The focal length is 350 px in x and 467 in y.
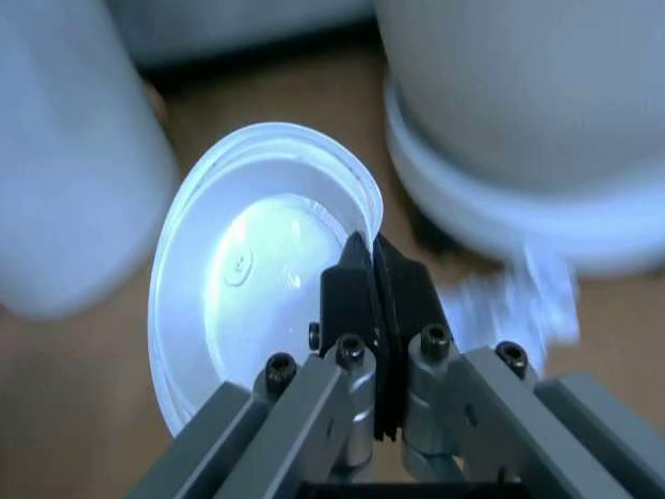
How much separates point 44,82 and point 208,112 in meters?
0.41

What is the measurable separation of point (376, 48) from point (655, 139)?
60.5 cm

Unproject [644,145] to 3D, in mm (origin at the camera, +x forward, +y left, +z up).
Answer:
(264, -243, 61)

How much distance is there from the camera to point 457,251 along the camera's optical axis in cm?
45.4

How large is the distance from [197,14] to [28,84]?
472 millimetres

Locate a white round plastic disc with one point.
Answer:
[255, 271]

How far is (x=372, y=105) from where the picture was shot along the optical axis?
0.67 metres

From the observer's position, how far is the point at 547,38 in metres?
0.24

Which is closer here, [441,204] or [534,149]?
[534,149]

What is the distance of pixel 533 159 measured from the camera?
12.05 inches

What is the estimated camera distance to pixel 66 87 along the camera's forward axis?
1.383 ft

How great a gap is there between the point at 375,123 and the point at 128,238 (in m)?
0.45

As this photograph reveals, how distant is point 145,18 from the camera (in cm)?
78.6

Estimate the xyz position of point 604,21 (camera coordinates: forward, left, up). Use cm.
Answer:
(21.8, -17.5, 11.0)

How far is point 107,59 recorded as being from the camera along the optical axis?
46.6 cm

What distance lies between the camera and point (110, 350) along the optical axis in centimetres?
50.2

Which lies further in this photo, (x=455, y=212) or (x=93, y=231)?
(x=93, y=231)

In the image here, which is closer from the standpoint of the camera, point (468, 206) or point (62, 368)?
point (468, 206)
